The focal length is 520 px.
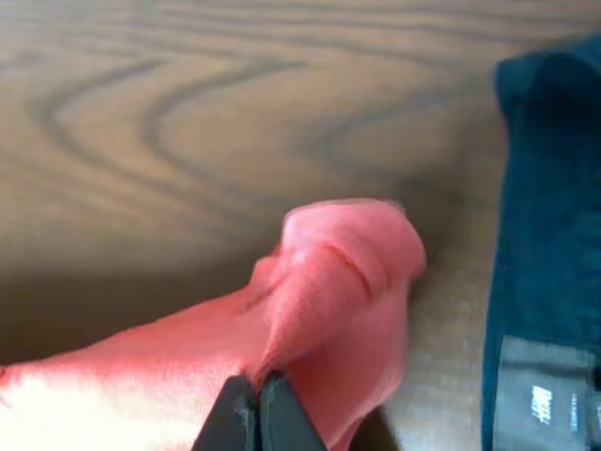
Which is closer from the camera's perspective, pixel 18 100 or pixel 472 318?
pixel 472 318

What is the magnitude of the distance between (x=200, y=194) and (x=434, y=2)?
0.153 meters

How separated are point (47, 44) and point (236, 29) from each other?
15.2 centimetres

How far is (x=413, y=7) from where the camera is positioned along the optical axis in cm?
25.8

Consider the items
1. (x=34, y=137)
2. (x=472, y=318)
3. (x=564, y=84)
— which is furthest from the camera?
(x=34, y=137)

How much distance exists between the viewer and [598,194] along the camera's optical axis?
175 mm

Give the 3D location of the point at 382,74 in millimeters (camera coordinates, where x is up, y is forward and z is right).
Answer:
(74, 260, 39)

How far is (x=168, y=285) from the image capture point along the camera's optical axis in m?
0.290

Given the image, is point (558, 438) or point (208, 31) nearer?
point (558, 438)

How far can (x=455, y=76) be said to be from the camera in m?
0.247

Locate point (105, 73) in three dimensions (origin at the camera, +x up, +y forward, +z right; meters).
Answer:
(0.098, 0.325, -0.126)

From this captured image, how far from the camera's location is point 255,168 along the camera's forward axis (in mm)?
279

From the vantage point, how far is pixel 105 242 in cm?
30.9

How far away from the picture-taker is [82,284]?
31.2cm

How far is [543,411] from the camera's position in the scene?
7.21 inches

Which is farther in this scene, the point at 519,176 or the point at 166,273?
the point at 166,273

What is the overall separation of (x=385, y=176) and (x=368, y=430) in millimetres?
118

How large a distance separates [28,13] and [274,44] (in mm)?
206

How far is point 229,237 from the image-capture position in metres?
0.279

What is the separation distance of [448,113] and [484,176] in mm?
33

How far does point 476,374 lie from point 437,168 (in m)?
0.092

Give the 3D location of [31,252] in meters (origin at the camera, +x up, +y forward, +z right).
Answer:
(-0.018, 0.331, -0.179)

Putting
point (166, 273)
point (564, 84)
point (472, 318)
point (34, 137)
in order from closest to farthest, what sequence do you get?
point (564, 84), point (472, 318), point (166, 273), point (34, 137)
